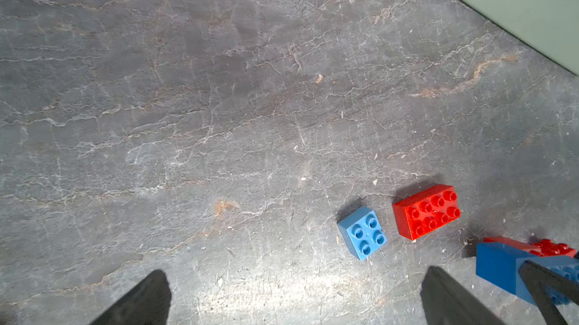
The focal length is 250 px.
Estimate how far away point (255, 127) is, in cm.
22.1
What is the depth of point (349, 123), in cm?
24.8
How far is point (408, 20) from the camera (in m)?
0.271
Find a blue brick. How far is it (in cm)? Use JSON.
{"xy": [362, 233], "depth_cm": 22.6}
